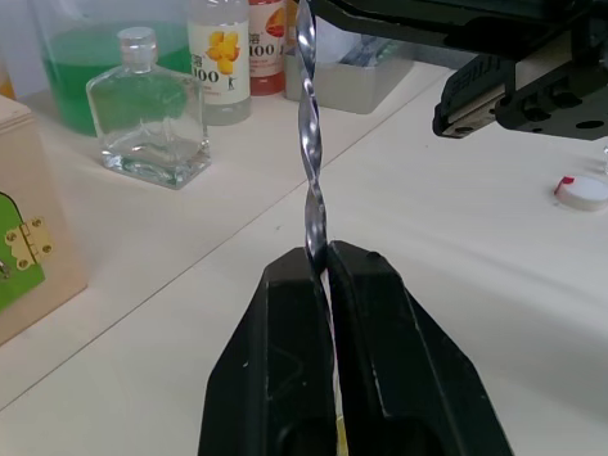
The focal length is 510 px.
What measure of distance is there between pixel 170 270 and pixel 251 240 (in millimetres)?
64

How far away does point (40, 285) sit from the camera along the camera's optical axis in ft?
0.99

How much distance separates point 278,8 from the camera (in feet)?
1.81

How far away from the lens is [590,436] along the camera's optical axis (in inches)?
10.32

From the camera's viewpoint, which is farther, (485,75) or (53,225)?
(53,225)

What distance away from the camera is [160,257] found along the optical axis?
36.6cm

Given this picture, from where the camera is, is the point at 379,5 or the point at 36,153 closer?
the point at 379,5

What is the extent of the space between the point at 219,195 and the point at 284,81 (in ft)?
0.72

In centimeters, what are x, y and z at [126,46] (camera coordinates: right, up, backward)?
(-13.9, 14.2, -38.6)

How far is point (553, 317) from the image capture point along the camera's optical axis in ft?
1.06

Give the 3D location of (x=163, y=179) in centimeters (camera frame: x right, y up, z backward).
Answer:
(-12.1, 4.2, -43.0)

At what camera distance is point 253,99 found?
583 millimetres

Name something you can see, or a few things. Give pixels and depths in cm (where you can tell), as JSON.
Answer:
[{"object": "yellow-labelled bottle", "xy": [217, 23], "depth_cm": 47.8}, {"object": "small clear square bottle", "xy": [145, 114]}]

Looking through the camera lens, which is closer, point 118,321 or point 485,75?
point 485,75

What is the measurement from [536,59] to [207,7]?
1.390 feet

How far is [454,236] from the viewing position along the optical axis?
38.9 cm

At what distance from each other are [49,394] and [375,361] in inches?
10.63

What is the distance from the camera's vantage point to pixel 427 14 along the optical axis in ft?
0.32
